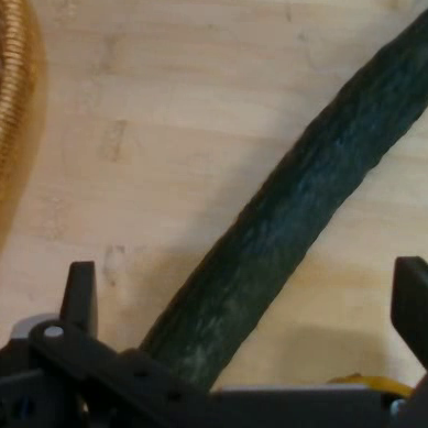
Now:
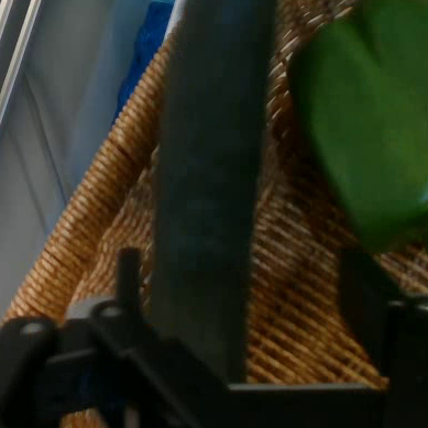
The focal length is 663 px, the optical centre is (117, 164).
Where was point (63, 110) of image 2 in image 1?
out of view
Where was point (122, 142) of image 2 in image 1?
out of view
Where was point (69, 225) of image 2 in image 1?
out of view
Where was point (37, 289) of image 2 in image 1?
out of view
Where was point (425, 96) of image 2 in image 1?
out of view
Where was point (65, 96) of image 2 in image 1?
out of view
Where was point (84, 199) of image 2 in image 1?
out of view
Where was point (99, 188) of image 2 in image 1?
out of view
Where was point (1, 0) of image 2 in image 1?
out of view
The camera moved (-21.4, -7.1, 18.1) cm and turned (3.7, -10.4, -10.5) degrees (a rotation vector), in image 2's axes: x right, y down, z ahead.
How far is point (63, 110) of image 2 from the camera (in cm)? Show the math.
Match in image 1: out of view, so can't triangulate
Estimated depth ~ 67.5 cm
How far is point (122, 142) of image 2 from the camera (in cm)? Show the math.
Match in image 1: out of view, so can't triangulate
Estimated depth ~ 24.1 cm
